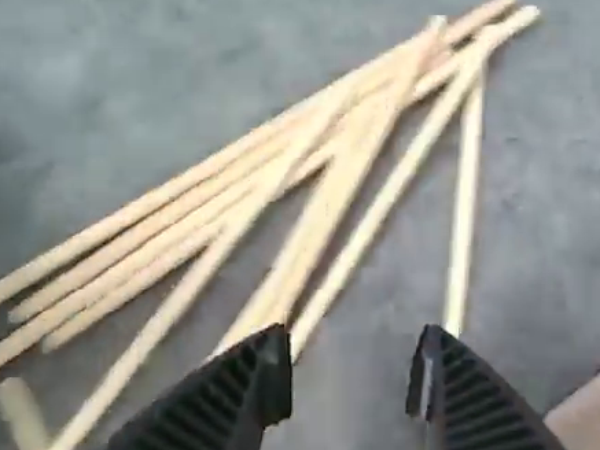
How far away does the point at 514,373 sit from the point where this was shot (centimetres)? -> About 21.0 centimetres from the camera.
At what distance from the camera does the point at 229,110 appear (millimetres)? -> Around 220 millimetres.
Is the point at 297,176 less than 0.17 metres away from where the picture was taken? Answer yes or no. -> No
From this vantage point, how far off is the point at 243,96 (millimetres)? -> Somewhere near 222 millimetres.
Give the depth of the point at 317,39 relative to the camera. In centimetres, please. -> It's roughly 23.2 centimetres from the lens.
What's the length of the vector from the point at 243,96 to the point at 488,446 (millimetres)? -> They're about 159 millimetres apart.
